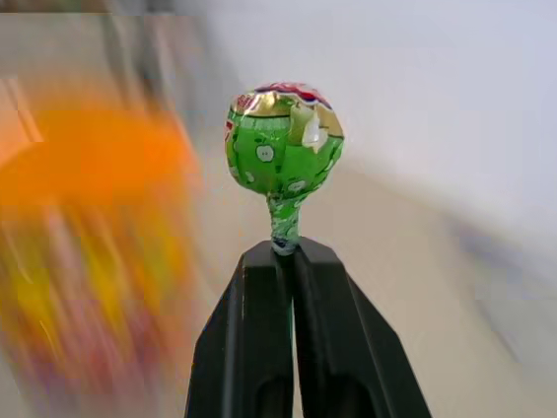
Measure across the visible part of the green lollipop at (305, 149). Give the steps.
Real size ≈ 2.4 cm
Edge pixels: (242, 186), (341, 129)
Apparent size = sqrt((341 - 242)^2 + (186 - 129)^2) = 114 px
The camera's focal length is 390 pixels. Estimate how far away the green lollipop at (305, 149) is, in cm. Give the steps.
Distance from the camera = focal length * real size / apparent size = 390 * 2.4 / 114 = 8.2 cm
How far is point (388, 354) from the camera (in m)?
0.064
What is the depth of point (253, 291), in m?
0.073
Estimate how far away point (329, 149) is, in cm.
8.0
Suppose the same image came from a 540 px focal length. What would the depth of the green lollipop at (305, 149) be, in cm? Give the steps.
Distance from the camera = focal length * real size / apparent size = 540 * 2.4 / 114 = 11.4 cm
